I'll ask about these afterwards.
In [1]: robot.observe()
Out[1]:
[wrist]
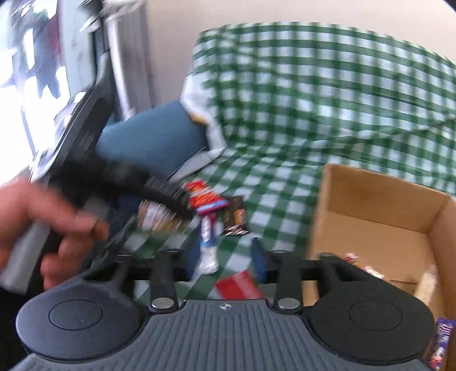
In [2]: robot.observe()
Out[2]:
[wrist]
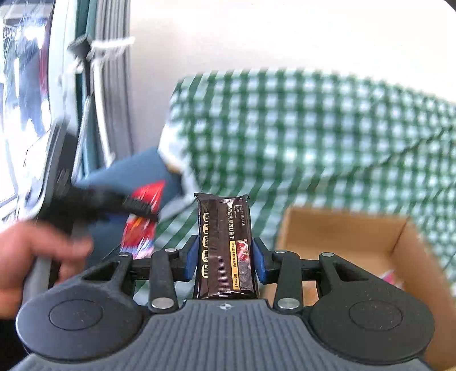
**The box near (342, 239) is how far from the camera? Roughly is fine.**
16 in

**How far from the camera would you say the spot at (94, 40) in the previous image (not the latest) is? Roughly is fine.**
24 in

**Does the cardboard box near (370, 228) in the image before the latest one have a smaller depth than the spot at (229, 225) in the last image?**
no

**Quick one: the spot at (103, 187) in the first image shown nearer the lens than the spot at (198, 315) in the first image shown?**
no

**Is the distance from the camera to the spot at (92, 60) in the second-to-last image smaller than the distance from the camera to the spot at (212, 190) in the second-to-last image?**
no

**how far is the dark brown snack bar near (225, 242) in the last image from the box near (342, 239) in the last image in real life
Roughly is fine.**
15 in

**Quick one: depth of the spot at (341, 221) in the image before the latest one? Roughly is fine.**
14 in

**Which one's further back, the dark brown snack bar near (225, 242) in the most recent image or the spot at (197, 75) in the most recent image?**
the spot at (197, 75) in the most recent image

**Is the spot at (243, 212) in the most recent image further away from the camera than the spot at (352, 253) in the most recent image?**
no

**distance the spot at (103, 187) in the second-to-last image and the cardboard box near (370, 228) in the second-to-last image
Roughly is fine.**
17 in

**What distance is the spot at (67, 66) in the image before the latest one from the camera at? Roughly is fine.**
29 in

